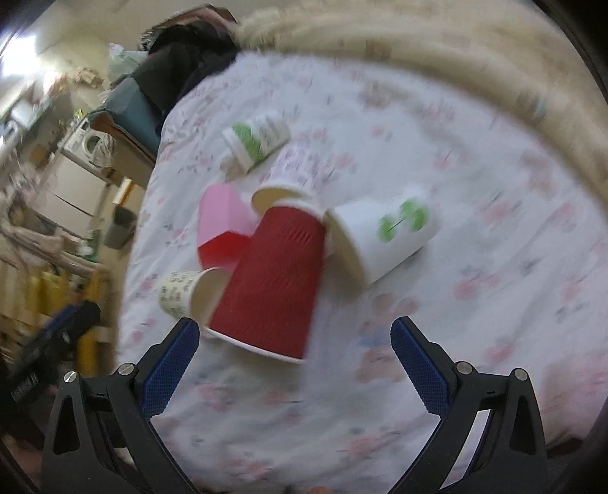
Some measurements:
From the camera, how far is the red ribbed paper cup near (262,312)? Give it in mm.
The distance from the camera to the red ribbed paper cup near (262,312) is 156 mm.

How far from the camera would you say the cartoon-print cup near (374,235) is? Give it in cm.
The depth of the cartoon-print cup near (374,235) is 15.2 cm.

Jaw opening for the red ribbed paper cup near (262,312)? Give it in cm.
Side to side, the width of the red ribbed paper cup near (262,312) is about 6.6 cm.

